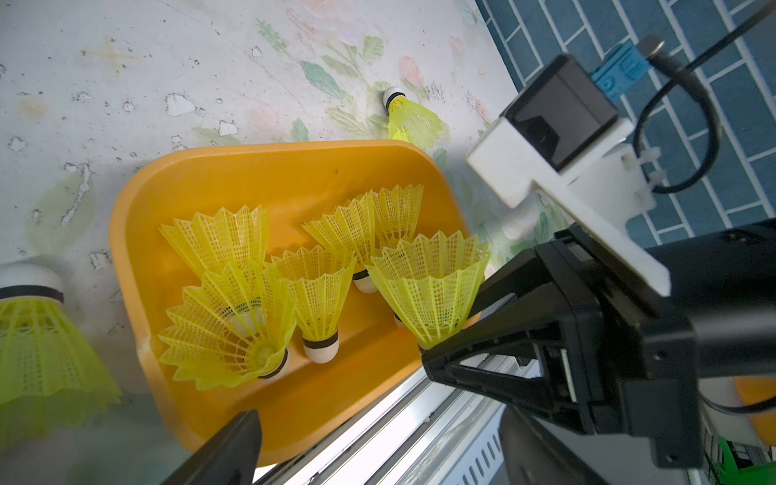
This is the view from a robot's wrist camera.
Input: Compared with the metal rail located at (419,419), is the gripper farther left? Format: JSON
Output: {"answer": true}
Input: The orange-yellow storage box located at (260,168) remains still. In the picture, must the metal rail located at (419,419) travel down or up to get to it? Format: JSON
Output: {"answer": "up"}
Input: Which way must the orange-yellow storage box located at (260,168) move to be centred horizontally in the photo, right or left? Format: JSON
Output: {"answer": "right"}
